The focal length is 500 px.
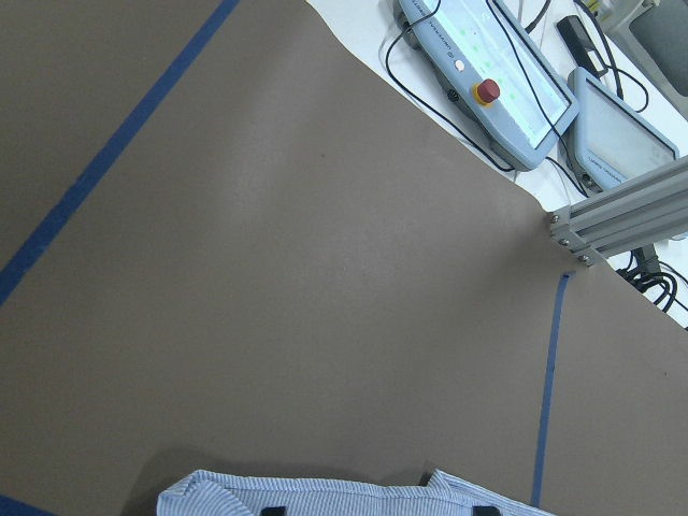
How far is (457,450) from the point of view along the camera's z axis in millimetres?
372

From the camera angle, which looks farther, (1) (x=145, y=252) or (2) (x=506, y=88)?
(2) (x=506, y=88)

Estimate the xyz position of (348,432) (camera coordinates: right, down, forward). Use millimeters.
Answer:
(3, 113, 330)

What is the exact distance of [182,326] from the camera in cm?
29.4

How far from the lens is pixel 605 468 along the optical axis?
45.5cm

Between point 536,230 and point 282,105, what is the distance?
28.6cm

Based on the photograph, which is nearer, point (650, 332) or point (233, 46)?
point (233, 46)

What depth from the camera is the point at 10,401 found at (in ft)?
0.786

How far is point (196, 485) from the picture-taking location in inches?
10.20

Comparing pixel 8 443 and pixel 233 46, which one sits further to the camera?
pixel 233 46

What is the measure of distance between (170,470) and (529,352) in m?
0.317

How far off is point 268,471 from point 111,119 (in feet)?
0.768

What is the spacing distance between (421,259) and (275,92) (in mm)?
176

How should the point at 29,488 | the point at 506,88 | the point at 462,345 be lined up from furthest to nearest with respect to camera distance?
the point at 506,88 > the point at 462,345 > the point at 29,488

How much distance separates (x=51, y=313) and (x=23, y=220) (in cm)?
5.3

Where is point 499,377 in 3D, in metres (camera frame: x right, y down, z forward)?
(0.129, 0.098, 0.418)

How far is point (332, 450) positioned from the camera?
1.049ft

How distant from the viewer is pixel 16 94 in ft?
0.933

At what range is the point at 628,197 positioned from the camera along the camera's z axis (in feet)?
1.470

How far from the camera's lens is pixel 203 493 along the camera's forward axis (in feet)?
0.855

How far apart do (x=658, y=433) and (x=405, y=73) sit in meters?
0.504

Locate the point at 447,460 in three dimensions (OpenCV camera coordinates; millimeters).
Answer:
(75, 146, 364)

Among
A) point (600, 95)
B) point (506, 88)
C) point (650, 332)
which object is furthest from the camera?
point (600, 95)
